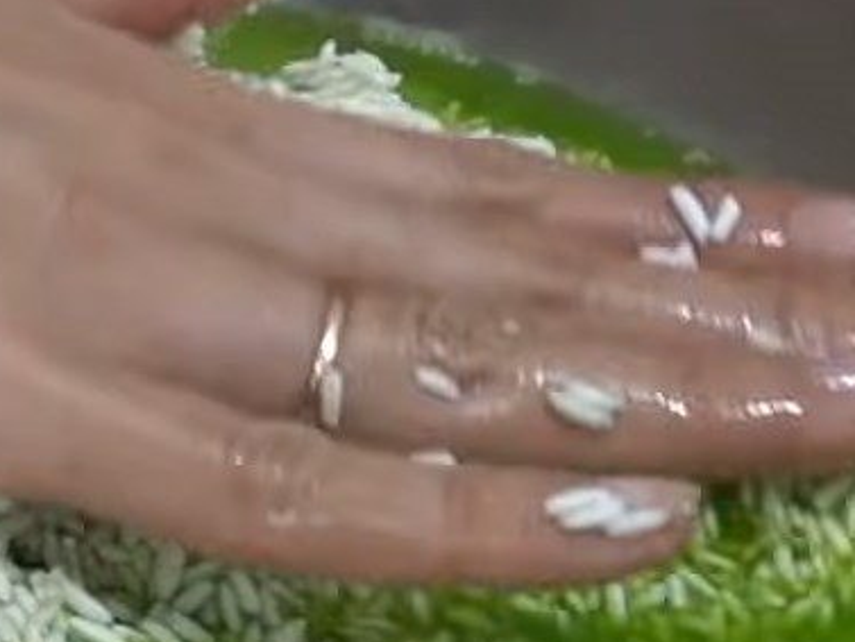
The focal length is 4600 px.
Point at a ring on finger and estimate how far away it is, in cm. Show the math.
Pixel: (329, 366)
Endpoints: (323, 432), (334, 291)
Apparent size = √((334 − 323)² + (432 − 291)²) = 141 px
Real size ≈ 1.6 cm
Depth = focal length × real size / apparent size = 4600 × 1.6 / 141 = 52.2 cm
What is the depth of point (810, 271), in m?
0.537
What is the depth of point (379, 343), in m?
0.522
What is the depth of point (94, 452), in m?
0.516
